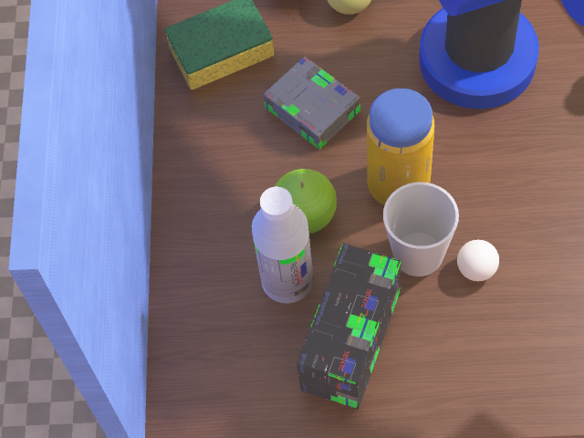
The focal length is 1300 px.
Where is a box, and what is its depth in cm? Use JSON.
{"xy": [312, 102], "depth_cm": 142.7}
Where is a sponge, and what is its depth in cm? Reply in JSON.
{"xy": [219, 42], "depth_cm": 146.1}
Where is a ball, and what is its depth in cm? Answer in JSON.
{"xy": [478, 260], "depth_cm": 131.4}
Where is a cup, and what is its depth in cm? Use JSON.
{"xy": [420, 225], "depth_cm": 136.3}
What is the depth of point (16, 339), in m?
2.252
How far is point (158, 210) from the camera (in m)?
1.409
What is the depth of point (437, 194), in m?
1.309
